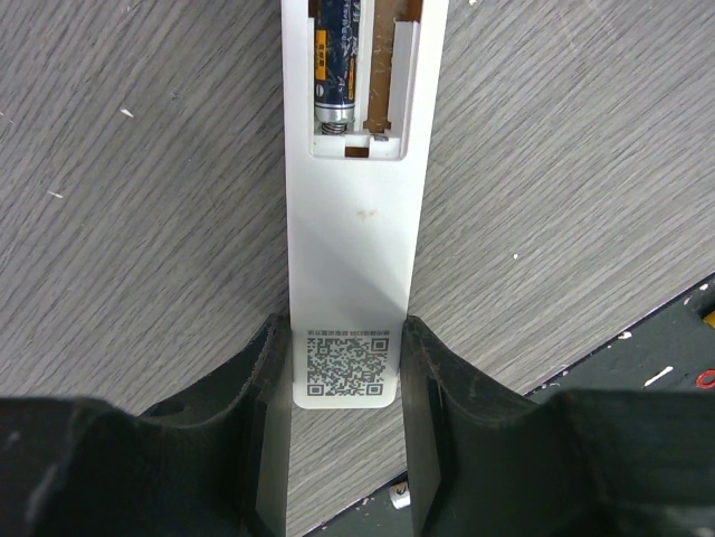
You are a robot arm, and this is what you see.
Operator: Check: the spot at (169, 27) nearer than 0.2 meters to camera?
(A) No (B) Yes
Robot: (B)
Operator: Tell me how far into the scene the spot at (91, 228) sits, measured from the camera.
(A) 0.133 meters (B) 0.442 meters (C) 0.805 meters (D) 0.242 meters
Robot: (A)
Operator: How far off is the spot at (570, 173) from whoever took this picture?
(A) 0.063 meters (B) 0.133 meters
Robot: (B)
Operator: Of the two, the spot at (398, 446) and the spot at (650, 212), which is closest to the camera?
(A) the spot at (398, 446) (B) the spot at (650, 212)
Robot: (B)
Operator: Find the real distance, not the image one, between the spot at (91, 228) and the spot at (272, 177).
(A) 0.128 meters (B) 0.280 meters (C) 0.059 meters (D) 0.027 meters
Robot: (C)
